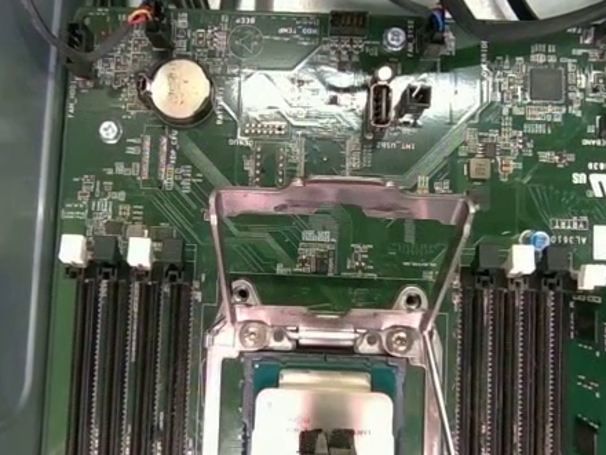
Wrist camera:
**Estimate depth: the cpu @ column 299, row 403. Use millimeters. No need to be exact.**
169 mm

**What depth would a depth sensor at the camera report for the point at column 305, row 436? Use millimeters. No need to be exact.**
161 mm

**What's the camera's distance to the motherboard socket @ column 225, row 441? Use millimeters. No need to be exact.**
174 mm

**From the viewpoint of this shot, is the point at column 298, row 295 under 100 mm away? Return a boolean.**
False

